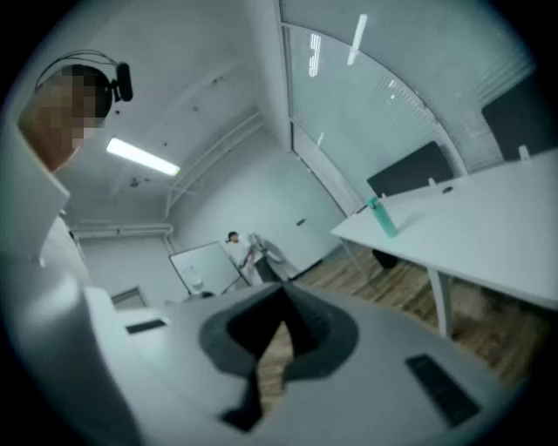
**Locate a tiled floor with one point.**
I can't see the tiled floor here.

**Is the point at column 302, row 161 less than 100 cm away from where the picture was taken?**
no

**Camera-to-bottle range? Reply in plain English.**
The distance from the camera to the bottle comes out to 54 cm.

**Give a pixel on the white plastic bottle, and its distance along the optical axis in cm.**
This photo doesn't show any white plastic bottle.

